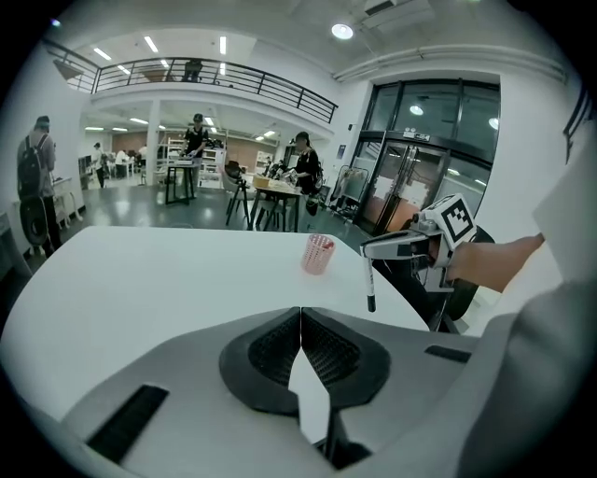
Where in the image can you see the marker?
(370, 286)

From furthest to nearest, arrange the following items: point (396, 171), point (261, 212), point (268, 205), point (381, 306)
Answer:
1. point (396, 171)
2. point (261, 212)
3. point (268, 205)
4. point (381, 306)

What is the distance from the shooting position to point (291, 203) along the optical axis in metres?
1.89

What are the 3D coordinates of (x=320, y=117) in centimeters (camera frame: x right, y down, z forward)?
(70.9, -414.1, 396.2)

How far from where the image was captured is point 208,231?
46.4 cm

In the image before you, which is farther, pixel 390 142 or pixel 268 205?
pixel 390 142

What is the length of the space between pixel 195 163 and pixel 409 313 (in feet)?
11.69

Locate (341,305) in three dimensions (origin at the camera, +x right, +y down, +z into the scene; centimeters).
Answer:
(10.9, 17.7, 33.7)

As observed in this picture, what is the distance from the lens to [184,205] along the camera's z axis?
7.283ft

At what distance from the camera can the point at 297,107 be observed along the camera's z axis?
3.54 meters

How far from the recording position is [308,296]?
339 millimetres

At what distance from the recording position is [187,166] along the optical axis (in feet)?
6.61

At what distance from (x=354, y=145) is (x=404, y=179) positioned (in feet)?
6.42

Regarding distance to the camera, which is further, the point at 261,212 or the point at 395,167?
the point at 395,167

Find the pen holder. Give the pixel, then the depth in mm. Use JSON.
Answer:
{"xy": [319, 254], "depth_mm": 387}

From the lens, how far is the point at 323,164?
4.72 meters

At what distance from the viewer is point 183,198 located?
2.31 meters

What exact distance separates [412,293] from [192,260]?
1.05 meters

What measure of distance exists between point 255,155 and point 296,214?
15.681 feet
